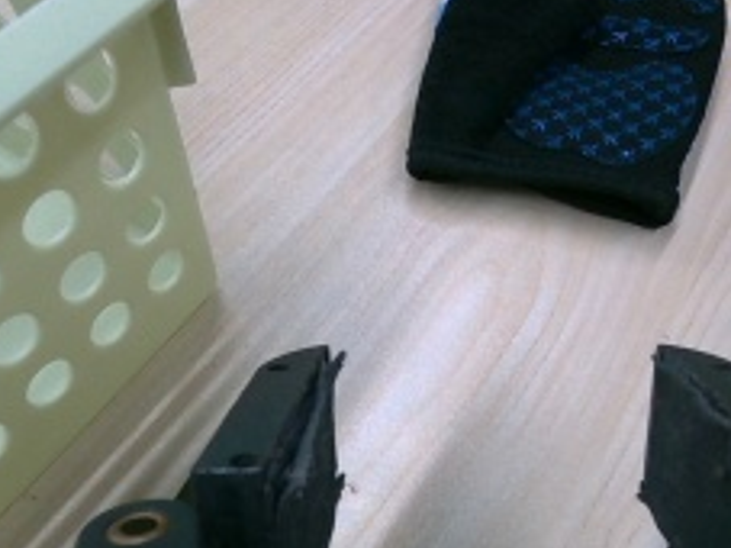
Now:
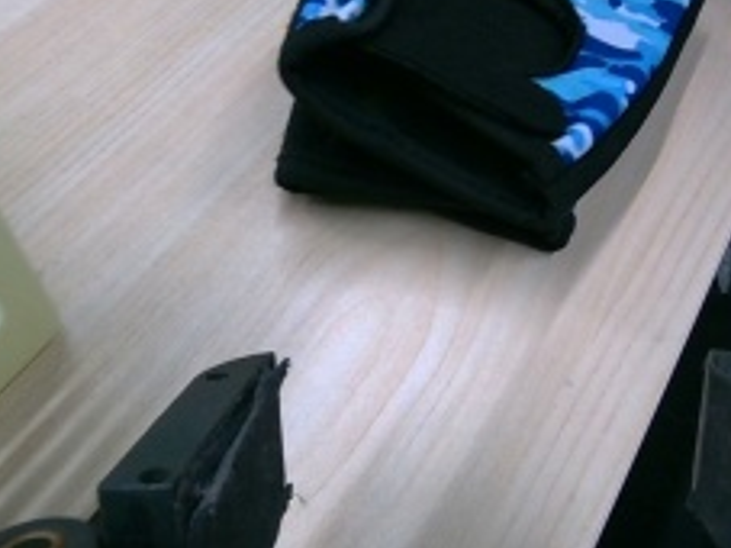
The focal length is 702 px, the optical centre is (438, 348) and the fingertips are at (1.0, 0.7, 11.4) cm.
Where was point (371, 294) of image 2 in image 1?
[485, 260]
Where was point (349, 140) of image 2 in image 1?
[468, 128]
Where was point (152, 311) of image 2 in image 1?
[293, 272]
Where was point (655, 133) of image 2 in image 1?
out of view
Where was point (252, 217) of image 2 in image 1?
[377, 191]
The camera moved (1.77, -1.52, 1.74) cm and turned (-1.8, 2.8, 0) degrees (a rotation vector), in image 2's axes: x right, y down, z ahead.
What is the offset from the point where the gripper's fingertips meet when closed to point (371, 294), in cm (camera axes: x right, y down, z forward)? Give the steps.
Match in image 1: (485, 260)
Lens distortion: small
Corrected for the turn = (485, 260) rotated by (1.8, -2.8, 0) degrees = (451, 238)
Disparity in x = 451 - 371 = 80 px
Pixels from centre = 451 - 438 = 13 px
Depth = (focal length * move right - pixels from centre * move ahead) / disparity = (702 * 1.77 - 13 * 1.74) / 80 = (1242.54 - 22.62) / 80 = 1219.92 / 80 = 15.2 cm
Right of the camera = (x - centre x) * depth / focal length = (371 - 438) * 15.2 / 702 = -1.5 cm
Down from the camera = (y - centre y) * depth / focal length = (294 - 348) * 15.2 / 702 = -1.2 cm
Offset = (right, down, depth) - fingertips = (-1.5, -1.2, 15.2) - (1.0, 0.7, 11.4) = (-2.5, -1.9, 3.8) cm
Is that point where the fingertips would close? no
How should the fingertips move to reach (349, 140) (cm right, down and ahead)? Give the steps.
Match in image 1: (468, 128)
Lens distortion: small
Corrected for the turn = (468, 128) rotated by (1.8, -2.8, 0) degrees = (434, 104)
Disparity in x = 434 - 349 = 85 px
Pixels from centre = 434 - 438 = -4 px
Depth = (focal length * move right - pixels from centre * move ahead) / disparity = (702 * 1.77 - (-4) * 1.74) / 85 = (1242.54 - (-6.96)) / 85 = 1249.5 / 85 = 14.7 cm
Right of the camera = (x - centre x) * depth / focal length = (349 - 438) * 14.7 / 702 = -1.9 cm
Down from the camera = (y - centre y) * depth / focal length = (140 - 348) * 14.7 / 702 = -4.4 cm
Offset = (right, down, depth) - fingertips = (-1.9, -4.4, 14.7) - (1.0, 0.7, 11.4) = (-2.9, -5.1, 3.3) cm
Is that point where the fingertips would close? no
